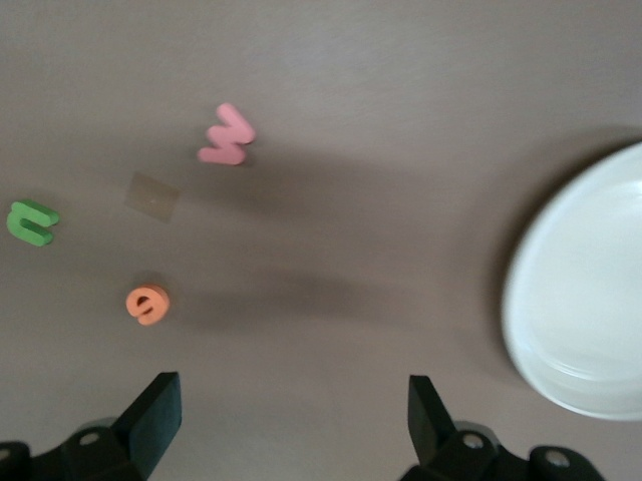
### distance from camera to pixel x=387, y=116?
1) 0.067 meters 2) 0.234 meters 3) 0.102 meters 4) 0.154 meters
2

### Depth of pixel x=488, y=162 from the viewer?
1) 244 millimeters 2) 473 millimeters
1

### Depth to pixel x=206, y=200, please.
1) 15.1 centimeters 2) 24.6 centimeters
2

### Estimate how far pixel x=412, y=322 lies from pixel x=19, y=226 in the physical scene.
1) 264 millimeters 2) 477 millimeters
1

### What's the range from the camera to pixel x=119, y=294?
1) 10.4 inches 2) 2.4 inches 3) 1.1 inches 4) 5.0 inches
1

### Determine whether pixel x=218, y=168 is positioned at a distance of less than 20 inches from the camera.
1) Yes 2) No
1

